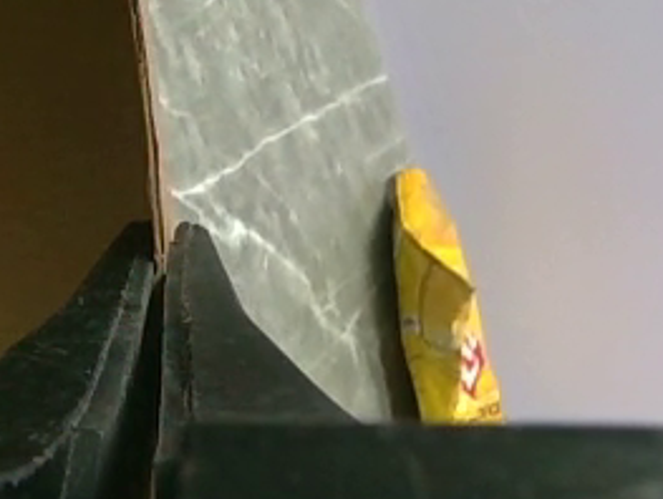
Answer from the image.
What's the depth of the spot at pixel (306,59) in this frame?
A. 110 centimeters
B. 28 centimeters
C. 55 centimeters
C. 55 centimeters
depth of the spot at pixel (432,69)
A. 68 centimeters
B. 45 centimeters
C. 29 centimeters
A. 68 centimeters
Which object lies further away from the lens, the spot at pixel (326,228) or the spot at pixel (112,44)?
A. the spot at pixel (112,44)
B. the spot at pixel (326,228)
B. the spot at pixel (326,228)
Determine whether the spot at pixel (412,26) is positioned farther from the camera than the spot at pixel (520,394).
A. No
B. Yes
A. No
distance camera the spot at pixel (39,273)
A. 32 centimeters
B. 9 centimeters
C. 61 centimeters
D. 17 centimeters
D. 17 centimeters
